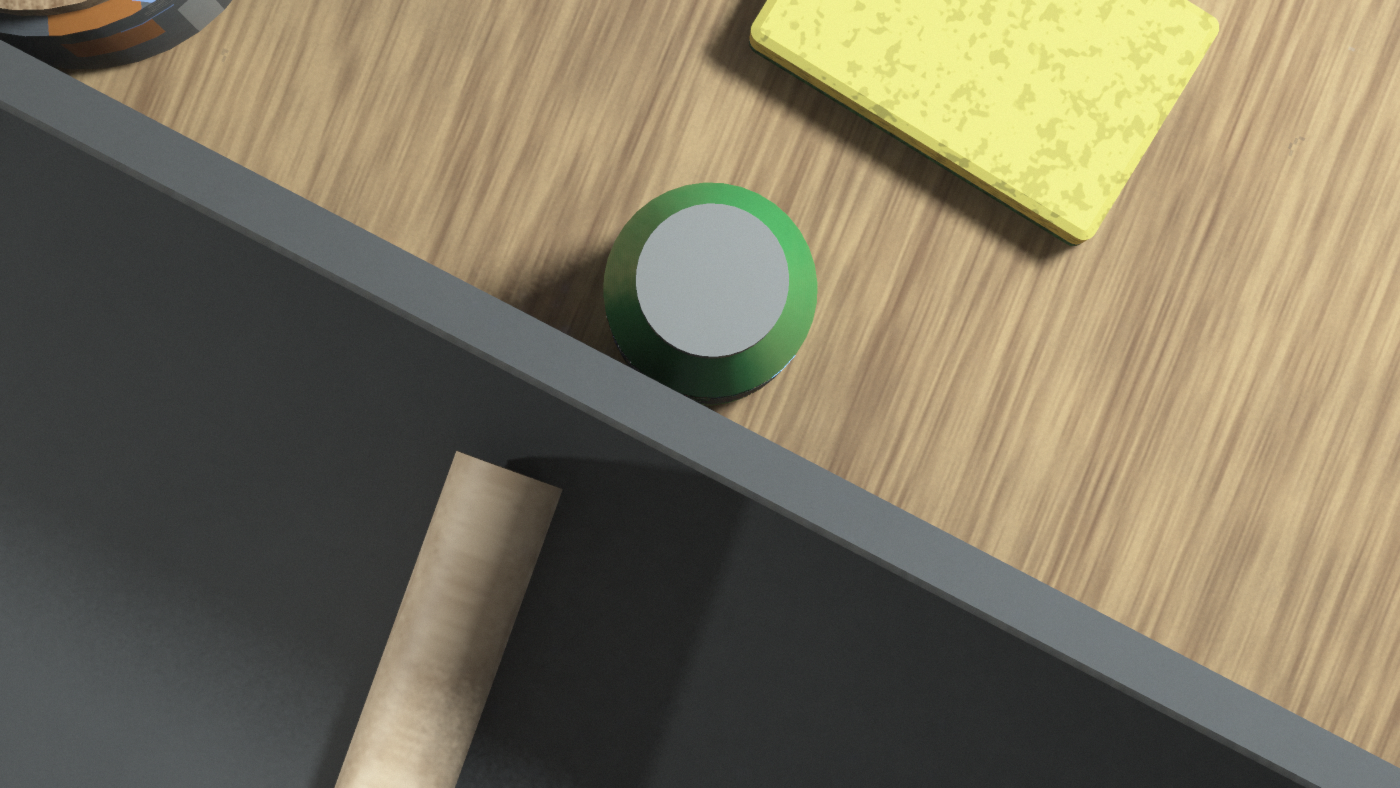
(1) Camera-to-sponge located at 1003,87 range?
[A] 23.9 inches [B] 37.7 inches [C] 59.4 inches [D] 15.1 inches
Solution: B
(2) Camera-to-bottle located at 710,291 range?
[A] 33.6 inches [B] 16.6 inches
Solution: A
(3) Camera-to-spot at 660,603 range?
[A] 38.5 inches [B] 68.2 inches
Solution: A
